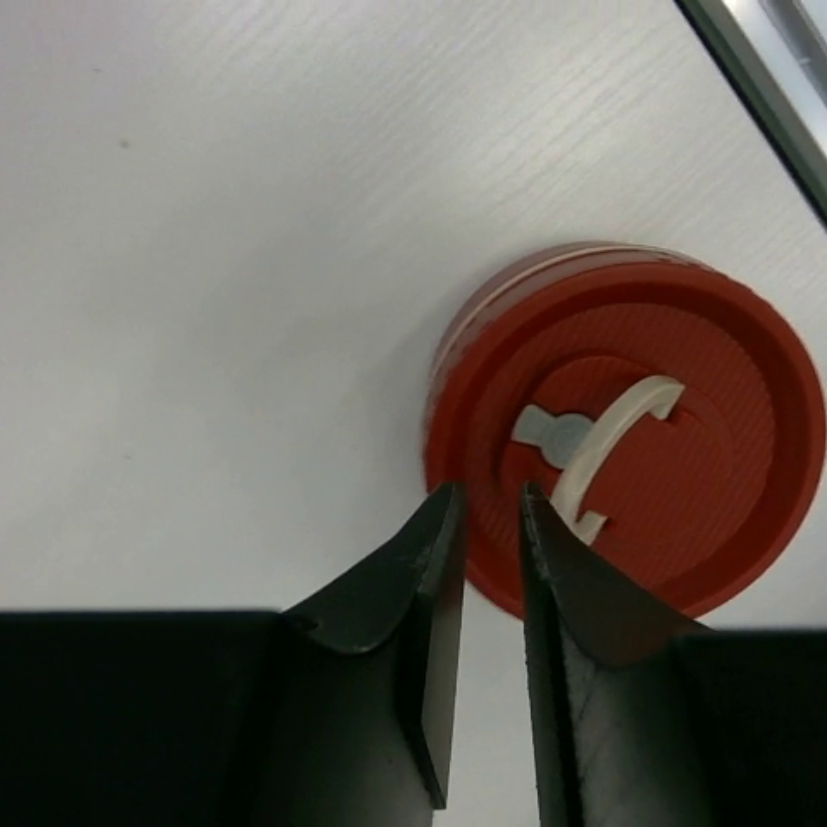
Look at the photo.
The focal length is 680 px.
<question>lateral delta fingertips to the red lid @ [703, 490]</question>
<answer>Something like 0.062 m right.</answer>
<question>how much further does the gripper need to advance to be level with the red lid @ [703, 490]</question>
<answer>0.028 m.</answer>
